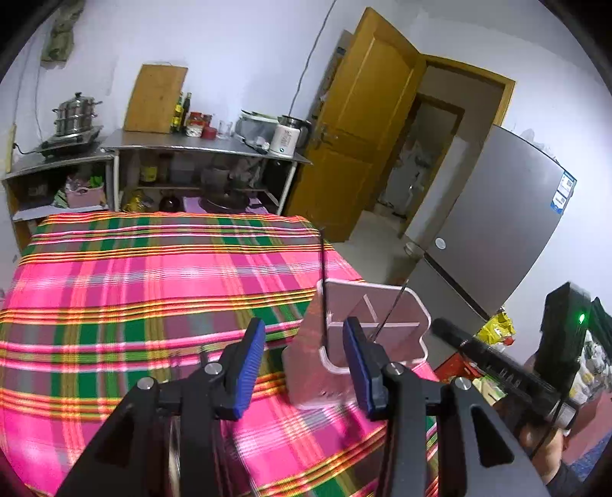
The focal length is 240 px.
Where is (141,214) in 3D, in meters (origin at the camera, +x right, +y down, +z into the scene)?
(-0.368, -0.110, 0.441)

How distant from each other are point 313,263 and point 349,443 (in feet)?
1.209

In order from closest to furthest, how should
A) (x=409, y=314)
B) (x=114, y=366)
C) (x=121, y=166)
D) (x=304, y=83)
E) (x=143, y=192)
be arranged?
(x=114, y=366)
(x=409, y=314)
(x=121, y=166)
(x=143, y=192)
(x=304, y=83)

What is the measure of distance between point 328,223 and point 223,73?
142.0cm

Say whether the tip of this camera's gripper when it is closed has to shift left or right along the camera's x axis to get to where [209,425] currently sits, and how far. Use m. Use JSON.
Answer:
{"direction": "left", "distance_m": 0.026}

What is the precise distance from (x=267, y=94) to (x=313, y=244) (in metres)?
1.330

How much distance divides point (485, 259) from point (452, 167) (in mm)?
2005

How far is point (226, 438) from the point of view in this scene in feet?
0.643

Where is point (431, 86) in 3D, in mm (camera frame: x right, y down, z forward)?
(1695, -2318, 2090)

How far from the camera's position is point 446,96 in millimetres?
1963

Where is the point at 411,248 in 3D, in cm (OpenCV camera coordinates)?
(131.6, -17.1, 263.3)

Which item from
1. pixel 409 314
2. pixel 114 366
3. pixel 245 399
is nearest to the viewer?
pixel 245 399

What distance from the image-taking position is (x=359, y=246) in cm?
230.3

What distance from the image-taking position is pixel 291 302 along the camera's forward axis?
0.402 m

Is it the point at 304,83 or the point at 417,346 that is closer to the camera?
the point at 417,346

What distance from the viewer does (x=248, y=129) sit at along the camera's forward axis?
127.4 centimetres

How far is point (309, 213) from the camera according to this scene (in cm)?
174.9

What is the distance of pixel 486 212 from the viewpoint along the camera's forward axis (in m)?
0.781

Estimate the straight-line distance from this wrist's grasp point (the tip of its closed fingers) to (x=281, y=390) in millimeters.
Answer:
193

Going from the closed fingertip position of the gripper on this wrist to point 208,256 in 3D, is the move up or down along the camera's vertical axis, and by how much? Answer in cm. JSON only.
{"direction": "up", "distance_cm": 4.6}

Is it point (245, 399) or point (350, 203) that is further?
point (350, 203)

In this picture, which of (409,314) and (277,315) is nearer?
(409,314)

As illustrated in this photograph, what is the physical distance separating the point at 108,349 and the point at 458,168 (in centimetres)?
304.3

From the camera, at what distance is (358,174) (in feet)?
5.737

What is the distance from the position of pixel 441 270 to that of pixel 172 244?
109.8 cm

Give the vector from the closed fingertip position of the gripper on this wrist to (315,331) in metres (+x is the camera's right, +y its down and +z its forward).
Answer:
(0.014, 0.035, 0.100)

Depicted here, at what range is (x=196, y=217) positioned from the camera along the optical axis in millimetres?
510
